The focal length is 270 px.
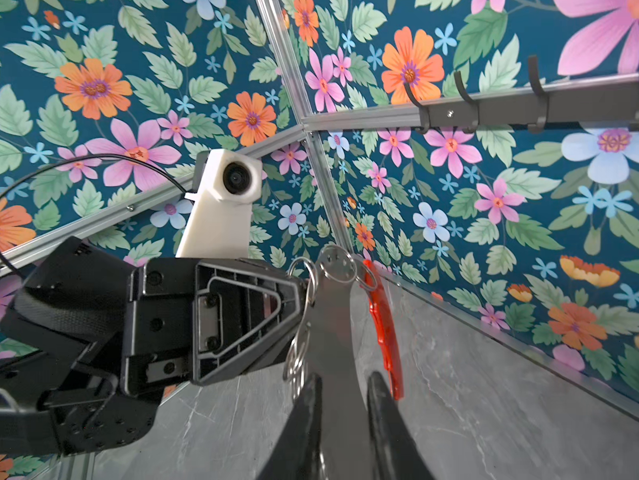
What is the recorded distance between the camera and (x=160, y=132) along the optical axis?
584 mm

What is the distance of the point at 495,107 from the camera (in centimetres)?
30.1

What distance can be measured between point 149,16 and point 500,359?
34.55 inches

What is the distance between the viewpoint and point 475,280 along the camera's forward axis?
1.672 feet

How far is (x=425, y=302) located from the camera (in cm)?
60.9

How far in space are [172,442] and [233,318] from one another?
569mm

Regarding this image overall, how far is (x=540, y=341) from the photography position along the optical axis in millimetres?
448

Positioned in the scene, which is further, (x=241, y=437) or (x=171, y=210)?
(x=171, y=210)

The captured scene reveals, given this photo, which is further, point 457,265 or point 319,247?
point 319,247

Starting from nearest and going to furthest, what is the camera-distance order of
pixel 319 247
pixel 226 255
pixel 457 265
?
pixel 226 255, pixel 457 265, pixel 319 247

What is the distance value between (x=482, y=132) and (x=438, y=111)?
71mm

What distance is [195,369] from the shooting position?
6.10 inches

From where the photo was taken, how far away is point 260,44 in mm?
633

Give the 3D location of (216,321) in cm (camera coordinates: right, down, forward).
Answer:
(-5.8, 4.4, 16.3)

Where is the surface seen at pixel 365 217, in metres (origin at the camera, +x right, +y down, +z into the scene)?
(0.131, -0.059, 0.730)

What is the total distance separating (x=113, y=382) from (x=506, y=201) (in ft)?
1.606

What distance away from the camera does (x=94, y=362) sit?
200 millimetres

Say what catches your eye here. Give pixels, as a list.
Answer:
- red bar (384,332)
- keyring (310,290)
